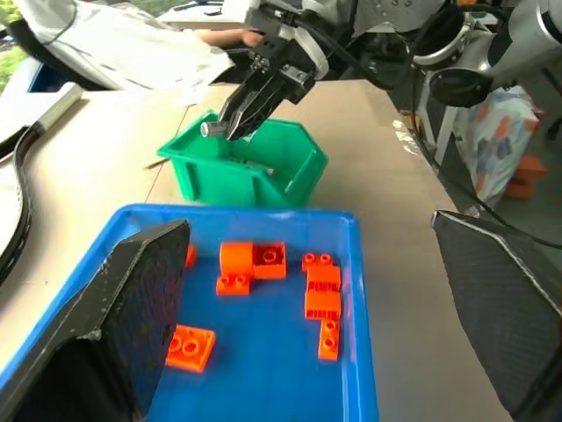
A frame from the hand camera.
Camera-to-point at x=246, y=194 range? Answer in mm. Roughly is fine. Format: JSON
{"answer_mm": 362}
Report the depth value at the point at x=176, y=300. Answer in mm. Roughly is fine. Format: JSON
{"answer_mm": 87}
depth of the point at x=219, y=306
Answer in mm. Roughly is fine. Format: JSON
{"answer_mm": 304}
